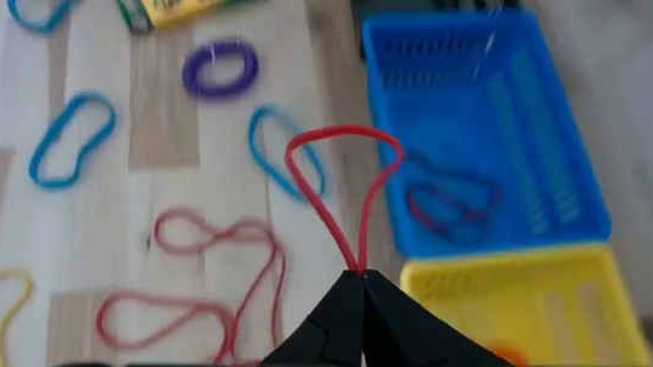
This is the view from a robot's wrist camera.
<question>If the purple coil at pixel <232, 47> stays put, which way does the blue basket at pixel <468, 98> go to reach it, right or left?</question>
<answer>left</answer>
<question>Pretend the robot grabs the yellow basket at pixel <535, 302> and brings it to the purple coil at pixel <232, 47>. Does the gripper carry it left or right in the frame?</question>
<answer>left</answer>
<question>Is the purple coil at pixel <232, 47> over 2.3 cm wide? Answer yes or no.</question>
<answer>yes</answer>
